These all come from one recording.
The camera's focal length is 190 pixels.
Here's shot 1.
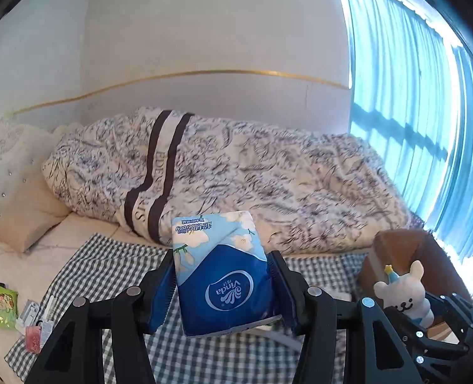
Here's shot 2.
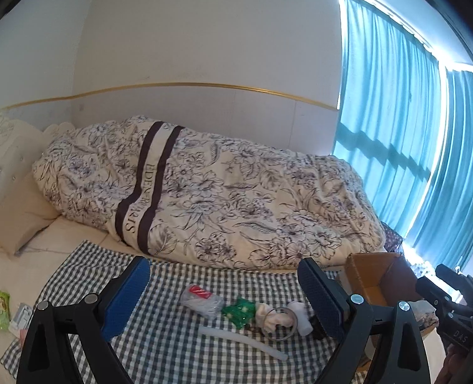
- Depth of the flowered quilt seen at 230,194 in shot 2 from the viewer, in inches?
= 29.3
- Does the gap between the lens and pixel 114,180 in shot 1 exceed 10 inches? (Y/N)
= Y
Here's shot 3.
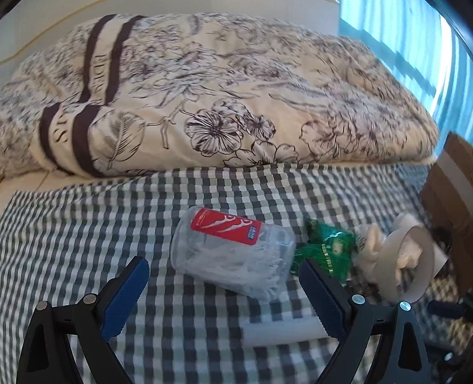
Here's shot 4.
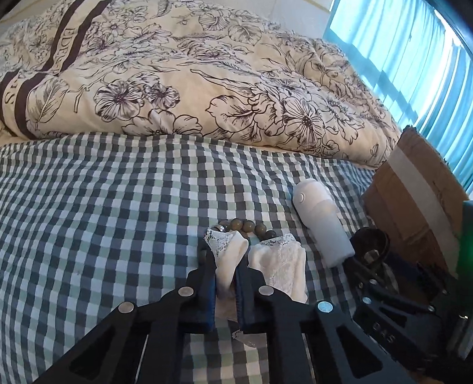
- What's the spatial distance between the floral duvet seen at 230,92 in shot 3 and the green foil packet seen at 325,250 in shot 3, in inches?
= 10.4
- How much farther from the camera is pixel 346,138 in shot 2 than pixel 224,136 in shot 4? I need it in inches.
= 41.2
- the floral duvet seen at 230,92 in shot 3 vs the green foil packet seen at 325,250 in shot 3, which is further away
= floral duvet
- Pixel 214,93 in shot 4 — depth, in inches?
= 9.5
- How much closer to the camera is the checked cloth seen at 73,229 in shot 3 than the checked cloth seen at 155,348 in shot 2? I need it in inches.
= 3.8
